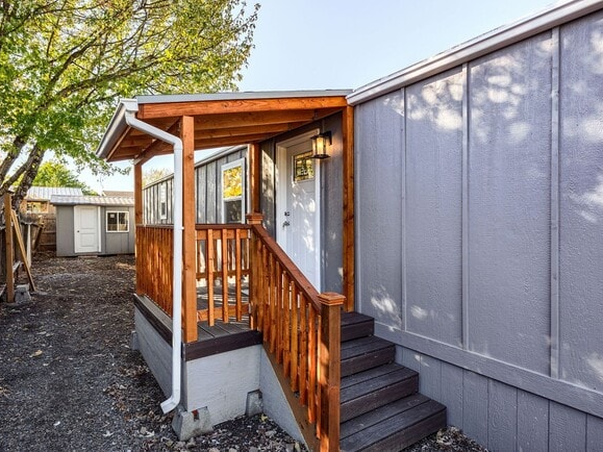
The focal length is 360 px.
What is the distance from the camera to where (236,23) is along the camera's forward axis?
371 inches

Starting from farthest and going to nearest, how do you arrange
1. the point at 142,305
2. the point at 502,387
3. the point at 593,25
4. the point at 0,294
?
1. the point at 0,294
2. the point at 142,305
3. the point at 502,387
4. the point at 593,25

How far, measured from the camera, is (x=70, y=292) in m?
7.43

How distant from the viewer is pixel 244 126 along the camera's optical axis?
3780 millimetres

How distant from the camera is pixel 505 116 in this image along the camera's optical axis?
2.54 metres

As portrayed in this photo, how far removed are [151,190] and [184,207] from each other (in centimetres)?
1124

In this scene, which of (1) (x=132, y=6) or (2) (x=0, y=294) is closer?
(2) (x=0, y=294)

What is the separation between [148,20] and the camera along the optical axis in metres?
8.60

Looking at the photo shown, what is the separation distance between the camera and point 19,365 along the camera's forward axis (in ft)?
12.7

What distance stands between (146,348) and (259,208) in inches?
90.1

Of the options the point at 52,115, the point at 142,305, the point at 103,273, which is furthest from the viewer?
the point at 103,273

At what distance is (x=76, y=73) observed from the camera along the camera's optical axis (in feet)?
29.5

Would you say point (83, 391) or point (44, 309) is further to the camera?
point (44, 309)

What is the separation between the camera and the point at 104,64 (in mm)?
9085

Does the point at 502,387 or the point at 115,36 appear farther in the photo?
the point at 115,36

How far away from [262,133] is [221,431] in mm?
3228

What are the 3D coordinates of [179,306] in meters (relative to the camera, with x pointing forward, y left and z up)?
(2.80, 0.96, -0.63)

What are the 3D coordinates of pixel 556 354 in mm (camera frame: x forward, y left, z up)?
(2297, -1600, -807)

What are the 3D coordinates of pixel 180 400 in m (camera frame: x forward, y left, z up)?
(2.80, 0.95, -1.37)

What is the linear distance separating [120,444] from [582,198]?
351 centimetres

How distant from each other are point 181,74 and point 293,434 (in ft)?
29.6

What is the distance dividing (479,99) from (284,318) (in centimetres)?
219

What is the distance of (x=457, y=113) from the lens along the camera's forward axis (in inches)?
112
